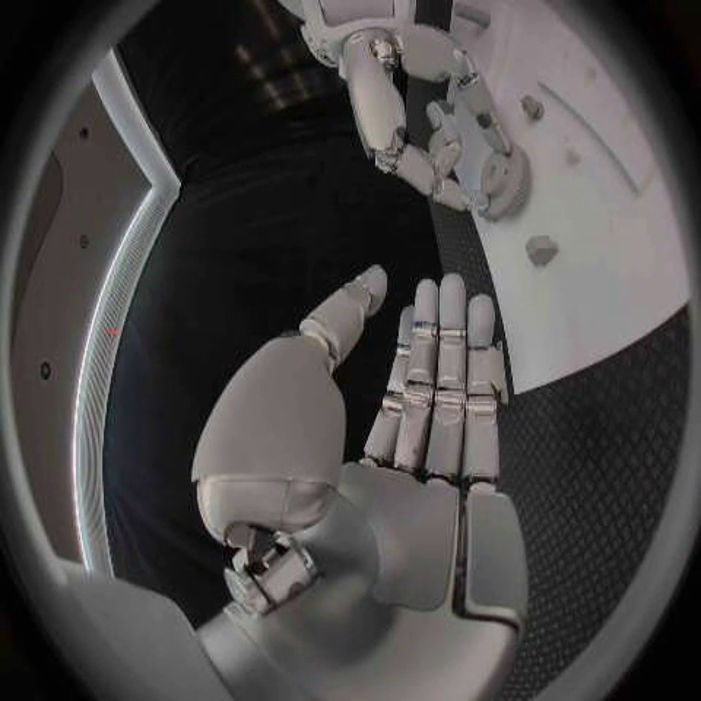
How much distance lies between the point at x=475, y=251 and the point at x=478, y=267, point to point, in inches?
0.8 inches
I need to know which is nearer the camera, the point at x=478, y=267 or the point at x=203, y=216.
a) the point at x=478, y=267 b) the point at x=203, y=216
a
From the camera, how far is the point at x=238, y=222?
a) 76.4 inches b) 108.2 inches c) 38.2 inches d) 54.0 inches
c
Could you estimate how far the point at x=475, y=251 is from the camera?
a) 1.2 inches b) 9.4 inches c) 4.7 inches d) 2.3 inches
b
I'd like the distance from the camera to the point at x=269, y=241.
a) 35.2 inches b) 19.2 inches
a
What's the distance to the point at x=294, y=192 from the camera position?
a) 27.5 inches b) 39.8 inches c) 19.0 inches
b
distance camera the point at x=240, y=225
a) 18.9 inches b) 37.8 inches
b
